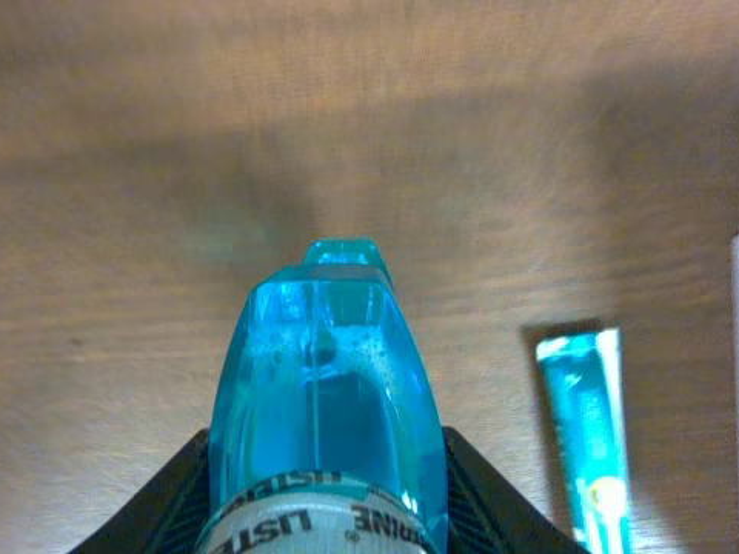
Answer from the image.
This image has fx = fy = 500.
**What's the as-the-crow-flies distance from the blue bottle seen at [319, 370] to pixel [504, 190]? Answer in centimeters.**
17.7

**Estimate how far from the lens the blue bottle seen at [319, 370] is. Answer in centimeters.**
7.4

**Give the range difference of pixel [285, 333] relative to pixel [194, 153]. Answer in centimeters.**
-14.9

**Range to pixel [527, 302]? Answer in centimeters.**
23.3

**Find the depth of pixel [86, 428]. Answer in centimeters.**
23.5

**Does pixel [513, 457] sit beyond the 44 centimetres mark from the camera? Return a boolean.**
False

